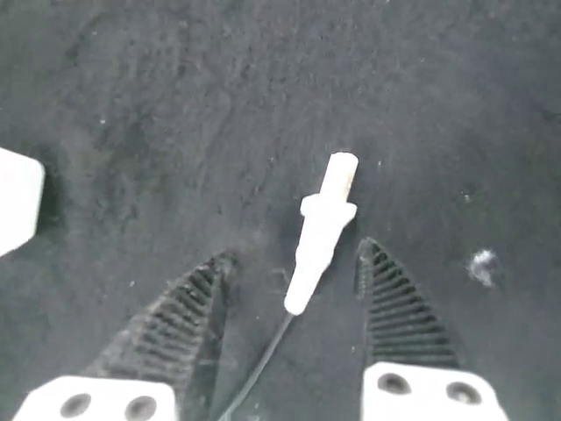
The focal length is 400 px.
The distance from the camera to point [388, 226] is 14 cm.
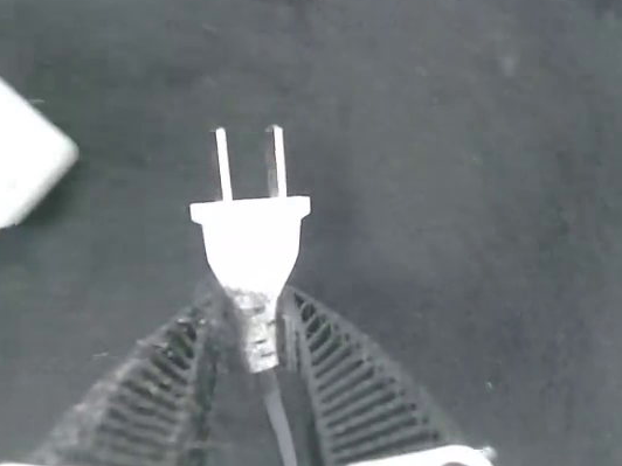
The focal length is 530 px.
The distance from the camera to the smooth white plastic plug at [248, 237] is 11 cm.
